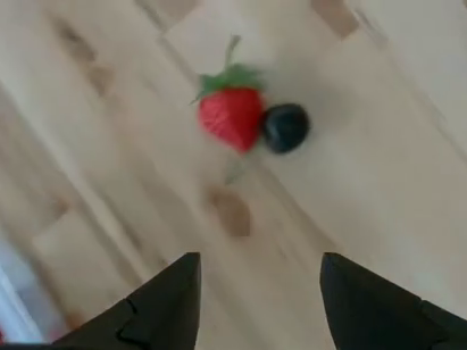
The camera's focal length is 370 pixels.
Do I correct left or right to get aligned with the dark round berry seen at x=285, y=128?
Right.
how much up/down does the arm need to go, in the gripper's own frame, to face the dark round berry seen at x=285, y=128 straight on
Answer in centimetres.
3.1 cm up.
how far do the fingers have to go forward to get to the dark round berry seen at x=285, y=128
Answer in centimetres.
8.2 cm.
